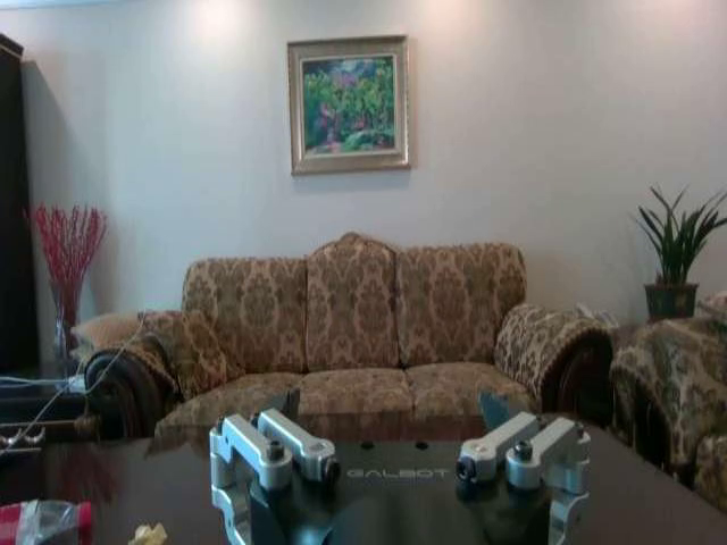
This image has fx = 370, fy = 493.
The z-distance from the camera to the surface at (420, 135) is 2.39 m.
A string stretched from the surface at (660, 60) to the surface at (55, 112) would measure 3.98 m.
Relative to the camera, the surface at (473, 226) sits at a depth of 2.37 m.
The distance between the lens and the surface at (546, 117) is 2.35 m.
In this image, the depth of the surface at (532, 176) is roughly 2.35 m.
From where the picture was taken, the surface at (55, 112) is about 2.50 m away.
